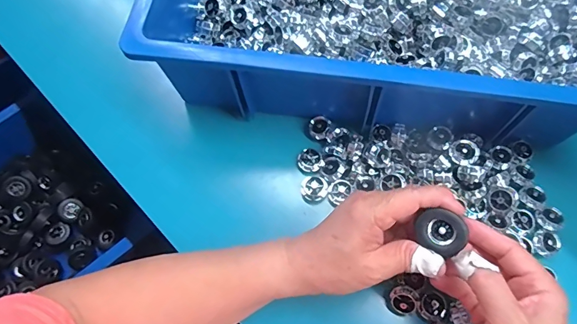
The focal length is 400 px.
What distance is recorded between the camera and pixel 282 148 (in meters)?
0.453

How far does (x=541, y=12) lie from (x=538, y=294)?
0.306 metres

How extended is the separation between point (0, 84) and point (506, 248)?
127.6 centimetres

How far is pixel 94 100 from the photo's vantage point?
504 millimetres

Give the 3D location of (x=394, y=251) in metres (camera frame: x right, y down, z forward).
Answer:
(0.079, 0.067, 0.295)

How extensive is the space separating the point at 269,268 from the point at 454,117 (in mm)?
240

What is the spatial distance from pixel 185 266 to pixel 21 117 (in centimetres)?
49.4

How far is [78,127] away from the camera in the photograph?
492 mm

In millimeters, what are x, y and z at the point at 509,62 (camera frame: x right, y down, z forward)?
(231, -104, 406)

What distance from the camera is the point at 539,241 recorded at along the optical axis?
0.356m

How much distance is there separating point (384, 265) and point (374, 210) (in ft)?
0.134

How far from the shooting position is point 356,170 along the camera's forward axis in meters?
0.387

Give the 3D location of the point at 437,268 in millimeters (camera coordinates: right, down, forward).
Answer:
(108, 77, 283)

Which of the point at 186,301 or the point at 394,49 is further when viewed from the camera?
the point at 394,49

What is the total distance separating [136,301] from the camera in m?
0.323

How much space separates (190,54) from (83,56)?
23.4 cm

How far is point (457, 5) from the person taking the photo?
1.381 ft

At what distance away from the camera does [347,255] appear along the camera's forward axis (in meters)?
0.290

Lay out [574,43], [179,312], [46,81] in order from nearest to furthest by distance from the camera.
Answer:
[179,312], [574,43], [46,81]

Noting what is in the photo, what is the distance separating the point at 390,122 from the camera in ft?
1.341

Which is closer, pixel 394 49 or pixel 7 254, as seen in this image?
pixel 394 49

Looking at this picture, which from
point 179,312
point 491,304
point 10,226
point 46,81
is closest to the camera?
point 491,304

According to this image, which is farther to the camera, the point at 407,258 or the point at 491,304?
the point at 407,258
